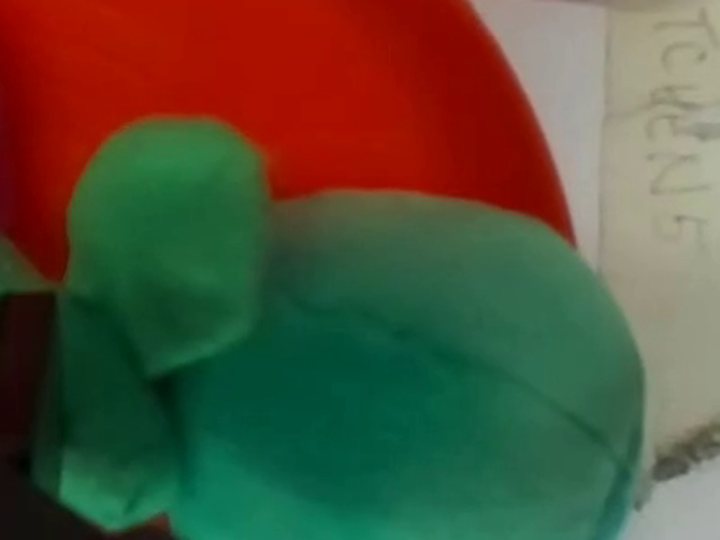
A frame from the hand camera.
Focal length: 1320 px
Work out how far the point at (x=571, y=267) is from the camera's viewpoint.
~18.1 centimeters
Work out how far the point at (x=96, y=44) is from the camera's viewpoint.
~20.6 centimeters
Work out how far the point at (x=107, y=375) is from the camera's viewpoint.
~16.4 centimeters
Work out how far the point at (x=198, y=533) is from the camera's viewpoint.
~17.0 centimeters
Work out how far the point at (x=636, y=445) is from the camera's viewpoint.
~17.4 centimeters
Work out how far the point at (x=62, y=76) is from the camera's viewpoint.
~20.7 centimeters
